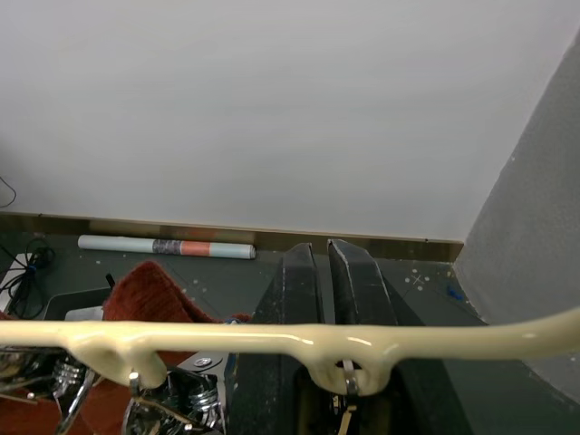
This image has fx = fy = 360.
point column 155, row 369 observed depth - 6.6cm.
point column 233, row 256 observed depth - 108.6cm.
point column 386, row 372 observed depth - 6.2cm.
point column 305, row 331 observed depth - 6.1cm.
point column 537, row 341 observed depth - 6.3cm.
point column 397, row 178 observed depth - 84.8cm.
